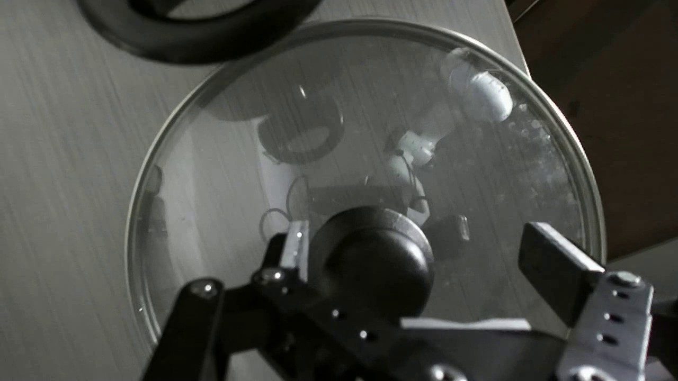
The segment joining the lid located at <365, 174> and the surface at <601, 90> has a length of 43 in.
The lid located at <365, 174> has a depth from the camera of 8 in.
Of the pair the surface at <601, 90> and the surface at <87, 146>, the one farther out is the surface at <601, 90>.
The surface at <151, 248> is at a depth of 8 in.
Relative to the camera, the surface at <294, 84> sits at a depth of 8 in.
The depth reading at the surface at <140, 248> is 8 in.
